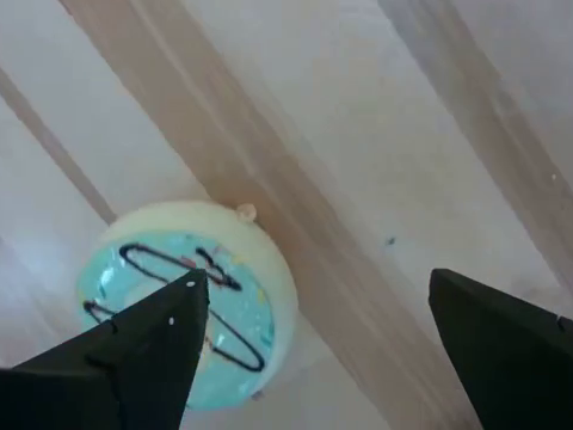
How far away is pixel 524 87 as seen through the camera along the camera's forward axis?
0.132 m

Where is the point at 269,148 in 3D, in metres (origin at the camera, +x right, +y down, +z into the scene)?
(-0.006, -0.025, 0.145)

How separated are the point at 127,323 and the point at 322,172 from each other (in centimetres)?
9.2

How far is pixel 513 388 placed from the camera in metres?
0.074

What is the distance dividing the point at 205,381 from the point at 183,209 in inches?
2.35

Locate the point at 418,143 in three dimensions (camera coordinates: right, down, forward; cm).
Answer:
(4.7, -2.5, 13.9)

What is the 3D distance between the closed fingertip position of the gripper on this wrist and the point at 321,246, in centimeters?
4.3

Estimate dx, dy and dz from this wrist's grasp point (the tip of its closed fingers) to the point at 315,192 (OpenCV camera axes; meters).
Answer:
(0.001, -0.028, 0.038)

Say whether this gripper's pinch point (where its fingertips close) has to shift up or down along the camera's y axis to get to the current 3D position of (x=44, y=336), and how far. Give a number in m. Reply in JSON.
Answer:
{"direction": "down", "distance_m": 0.036}

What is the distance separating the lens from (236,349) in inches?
5.07

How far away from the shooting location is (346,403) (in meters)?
0.167

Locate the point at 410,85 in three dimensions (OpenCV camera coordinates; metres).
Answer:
(0.043, -0.045, 0.135)

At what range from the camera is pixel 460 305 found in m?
0.091

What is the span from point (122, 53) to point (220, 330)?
0.105m

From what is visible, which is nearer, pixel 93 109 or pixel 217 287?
pixel 217 287

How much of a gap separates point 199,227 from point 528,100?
0.388 feet

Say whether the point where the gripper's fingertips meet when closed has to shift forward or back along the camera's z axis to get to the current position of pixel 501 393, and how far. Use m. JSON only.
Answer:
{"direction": "back", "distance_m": 0.031}

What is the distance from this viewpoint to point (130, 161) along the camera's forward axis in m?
0.151

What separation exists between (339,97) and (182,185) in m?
0.068

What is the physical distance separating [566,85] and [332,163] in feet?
0.269

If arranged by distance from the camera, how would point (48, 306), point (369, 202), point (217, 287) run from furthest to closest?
point (48, 306), point (369, 202), point (217, 287)

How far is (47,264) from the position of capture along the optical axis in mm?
165

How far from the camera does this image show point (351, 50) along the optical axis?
134mm

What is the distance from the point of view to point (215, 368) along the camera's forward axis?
13.1 cm

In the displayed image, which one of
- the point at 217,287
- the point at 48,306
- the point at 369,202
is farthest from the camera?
the point at 48,306

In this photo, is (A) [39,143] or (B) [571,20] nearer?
(B) [571,20]

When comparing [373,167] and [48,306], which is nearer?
[373,167]
